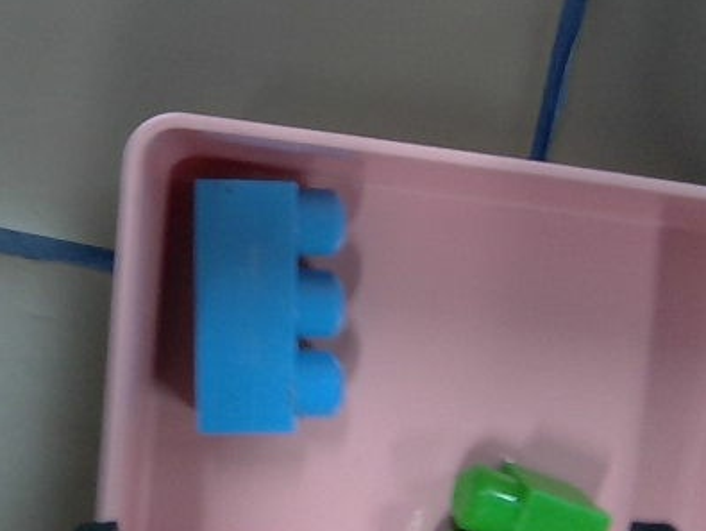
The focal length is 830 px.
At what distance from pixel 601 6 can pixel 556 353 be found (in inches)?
5.91

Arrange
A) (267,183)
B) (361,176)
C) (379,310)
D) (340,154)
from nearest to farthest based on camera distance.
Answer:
(340,154) → (267,183) → (361,176) → (379,310)

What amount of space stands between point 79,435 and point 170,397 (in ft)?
0.133

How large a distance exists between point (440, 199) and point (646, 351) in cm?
11.6

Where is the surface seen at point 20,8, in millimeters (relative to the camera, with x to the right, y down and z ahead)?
(-130, -101, 315)

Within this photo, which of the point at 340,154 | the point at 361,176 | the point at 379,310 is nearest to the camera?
the point at 340,154

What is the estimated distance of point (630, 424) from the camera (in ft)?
1.238

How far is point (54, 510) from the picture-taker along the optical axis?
341 millimetres

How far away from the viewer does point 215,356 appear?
30.9 cm

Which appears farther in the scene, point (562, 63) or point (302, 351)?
point (562, 63)

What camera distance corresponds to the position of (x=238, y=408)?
12.28 inches

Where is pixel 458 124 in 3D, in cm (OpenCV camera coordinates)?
(4.4, -6.0, 35.0)

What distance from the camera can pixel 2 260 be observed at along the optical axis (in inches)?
12.82

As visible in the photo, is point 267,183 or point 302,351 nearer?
point 267,183

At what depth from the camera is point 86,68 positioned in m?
0.322

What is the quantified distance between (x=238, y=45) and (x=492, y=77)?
10.7 centimetres

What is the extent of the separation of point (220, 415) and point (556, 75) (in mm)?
198

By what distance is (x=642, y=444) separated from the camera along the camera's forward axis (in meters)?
0.379

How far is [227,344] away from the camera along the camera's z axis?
12.16 inches

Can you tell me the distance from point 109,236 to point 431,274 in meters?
0.134

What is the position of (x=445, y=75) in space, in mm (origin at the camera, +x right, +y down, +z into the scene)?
(39, -79, 347)

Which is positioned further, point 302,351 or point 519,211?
point 519,211

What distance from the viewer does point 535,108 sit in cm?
35.5
